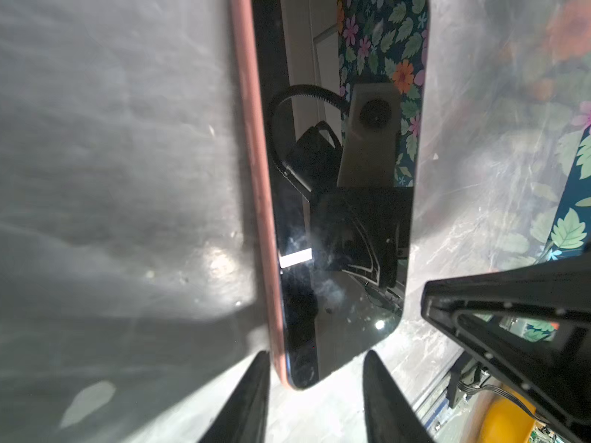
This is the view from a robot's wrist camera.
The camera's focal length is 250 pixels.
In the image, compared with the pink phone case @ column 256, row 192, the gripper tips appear lower.
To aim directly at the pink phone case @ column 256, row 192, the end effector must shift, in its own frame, up.
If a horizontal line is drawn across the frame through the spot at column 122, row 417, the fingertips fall above it.
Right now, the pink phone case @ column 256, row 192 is 6cm from the gripper tips.
